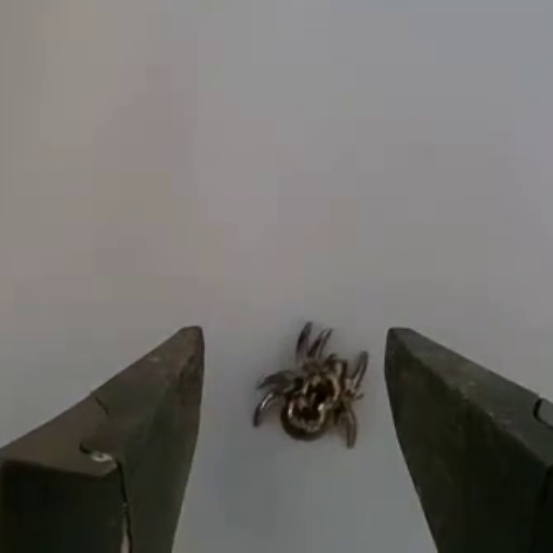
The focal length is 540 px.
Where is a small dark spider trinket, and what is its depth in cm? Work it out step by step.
Location: (314, 388)
Endpoints: (302, 440), (318, 334)
Span in pixels = √((318 - 302)² + (440 - 334)²) = 107 px
True span ≈ 2.6 cm
Distance from the camera = focal length · true span / span in pixels = 540 · 2.6 / 107 = 13.1 cm
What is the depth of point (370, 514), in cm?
12.9
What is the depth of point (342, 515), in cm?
12.9
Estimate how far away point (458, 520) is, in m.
0.075
